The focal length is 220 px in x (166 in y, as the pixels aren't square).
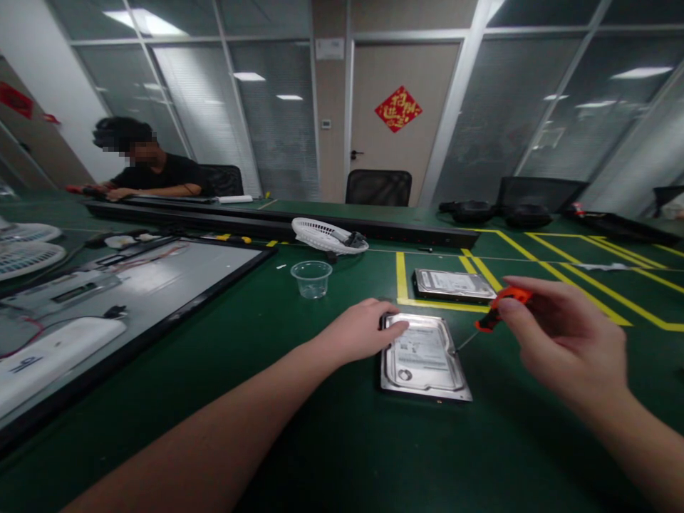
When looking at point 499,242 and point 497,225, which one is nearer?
point 499,242

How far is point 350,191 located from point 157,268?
1.411m

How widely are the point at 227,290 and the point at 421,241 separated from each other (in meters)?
0.546

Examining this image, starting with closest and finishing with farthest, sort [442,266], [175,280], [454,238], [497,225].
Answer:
1. [175,280]
2. [442,266]
3. [454,238]
4. [497,225]

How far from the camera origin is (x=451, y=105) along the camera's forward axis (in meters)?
1.976

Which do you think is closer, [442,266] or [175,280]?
[175,280]

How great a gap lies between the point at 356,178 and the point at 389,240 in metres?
1.150

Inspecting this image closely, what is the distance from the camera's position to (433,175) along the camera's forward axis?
2.491 m

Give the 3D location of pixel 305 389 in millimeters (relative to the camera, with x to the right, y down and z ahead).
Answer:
(-37, 180, 225)

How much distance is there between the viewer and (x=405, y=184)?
4.985 ft

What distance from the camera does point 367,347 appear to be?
10.85 inches

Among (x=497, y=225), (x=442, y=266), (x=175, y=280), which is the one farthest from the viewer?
(x=497, y=225)

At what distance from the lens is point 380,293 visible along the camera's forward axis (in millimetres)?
452

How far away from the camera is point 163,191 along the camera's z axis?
3.785 feet

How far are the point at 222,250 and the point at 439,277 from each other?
1.764 ft

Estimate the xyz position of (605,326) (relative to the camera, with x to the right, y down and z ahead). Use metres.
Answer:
(0.204, 0.072, 0.166)

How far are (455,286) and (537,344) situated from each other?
268 millimetres

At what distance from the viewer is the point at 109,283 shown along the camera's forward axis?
1.480ft

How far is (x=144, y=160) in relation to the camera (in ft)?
4.421

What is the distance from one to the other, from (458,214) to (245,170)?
2839mm

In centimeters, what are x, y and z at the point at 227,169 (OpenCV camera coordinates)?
(-85.3, -87.2, 172.2)

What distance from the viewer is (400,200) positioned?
155.6 centimetres
